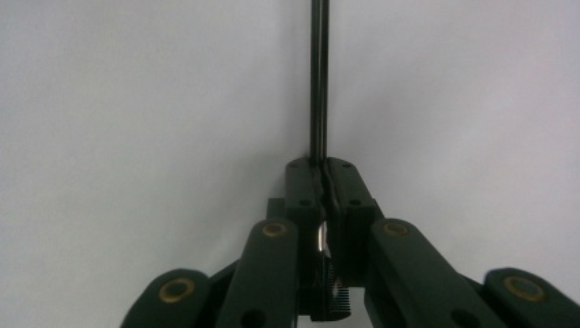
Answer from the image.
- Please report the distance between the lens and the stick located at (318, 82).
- About 0.108 m.
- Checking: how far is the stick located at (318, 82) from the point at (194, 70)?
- About 0.044 m.
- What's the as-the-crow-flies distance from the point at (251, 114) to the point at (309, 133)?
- About 0.023 m.
